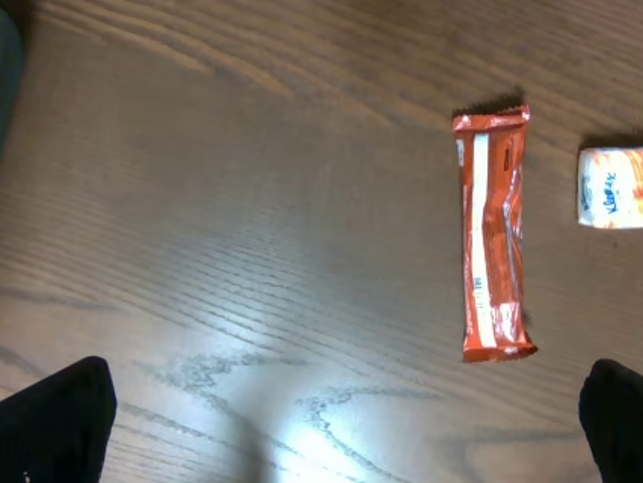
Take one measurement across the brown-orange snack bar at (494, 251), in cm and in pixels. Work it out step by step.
True size ≈ 17.8 cm
Edge pixels: (491, 115), (498, 359)
Size in the image = √((498 - 491)² + (359 - 115)²) = 244 px
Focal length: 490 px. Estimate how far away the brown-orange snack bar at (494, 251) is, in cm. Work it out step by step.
Distance = focal length · true size / size in the image = 490 · 17.8 / 244 = 35.7 cm
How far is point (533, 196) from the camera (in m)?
0.359
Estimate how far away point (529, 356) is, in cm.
36.7
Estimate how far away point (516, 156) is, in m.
0.346
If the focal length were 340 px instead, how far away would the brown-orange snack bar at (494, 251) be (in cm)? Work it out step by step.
Distance = focal length · true size / size in the image = 340 · 17.8 / 244 = 24.8 cm
